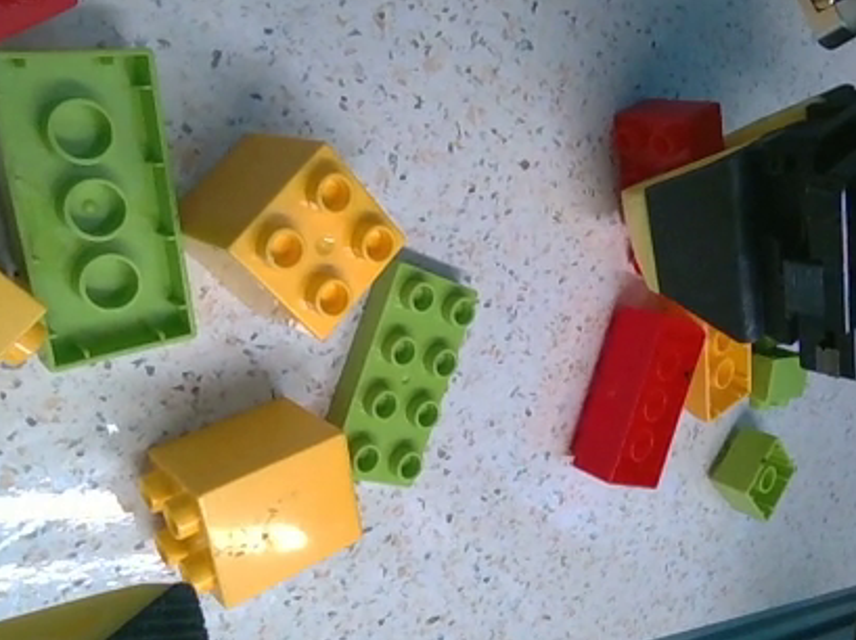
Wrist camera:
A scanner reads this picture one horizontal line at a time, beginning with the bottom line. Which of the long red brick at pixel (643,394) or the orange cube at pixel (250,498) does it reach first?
The orange cube
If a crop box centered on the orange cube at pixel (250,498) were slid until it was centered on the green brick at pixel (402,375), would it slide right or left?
Right
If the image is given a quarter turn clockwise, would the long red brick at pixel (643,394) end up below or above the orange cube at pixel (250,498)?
Below
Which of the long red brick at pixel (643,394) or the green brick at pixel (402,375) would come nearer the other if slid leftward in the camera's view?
The long red brick
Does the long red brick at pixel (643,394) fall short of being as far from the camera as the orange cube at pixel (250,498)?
No
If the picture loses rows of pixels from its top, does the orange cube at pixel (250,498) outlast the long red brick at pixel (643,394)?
Yes
